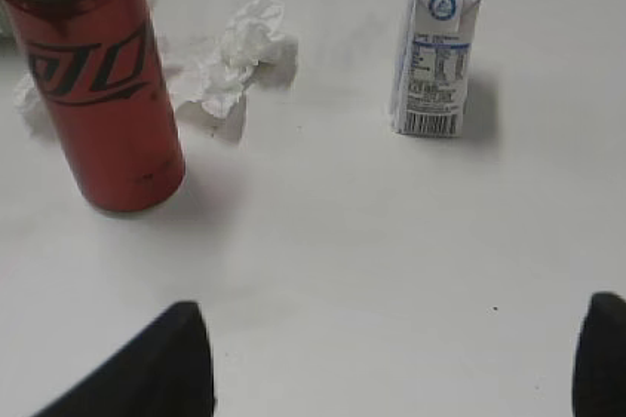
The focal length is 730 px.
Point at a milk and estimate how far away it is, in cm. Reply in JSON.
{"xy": [430, 77], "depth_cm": 39.6}
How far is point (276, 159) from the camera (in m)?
0.413
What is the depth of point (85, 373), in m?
0.321
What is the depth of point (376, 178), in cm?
41.1
